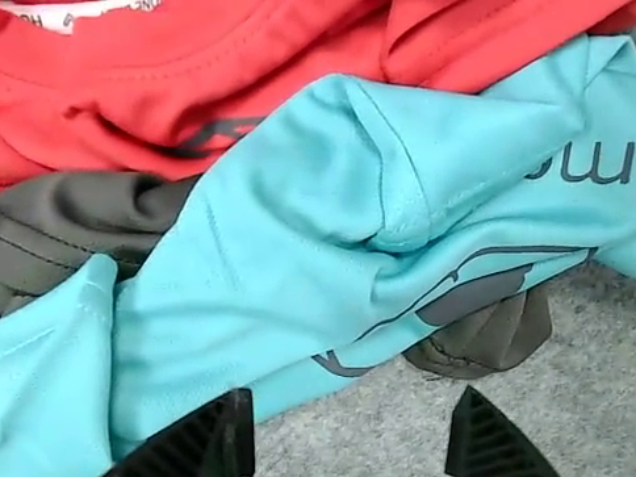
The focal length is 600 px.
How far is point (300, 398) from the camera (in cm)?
20.6
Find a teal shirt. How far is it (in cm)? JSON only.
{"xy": [379, 210], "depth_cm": 16.9}
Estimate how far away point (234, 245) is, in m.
0.161
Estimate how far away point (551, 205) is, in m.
0.188
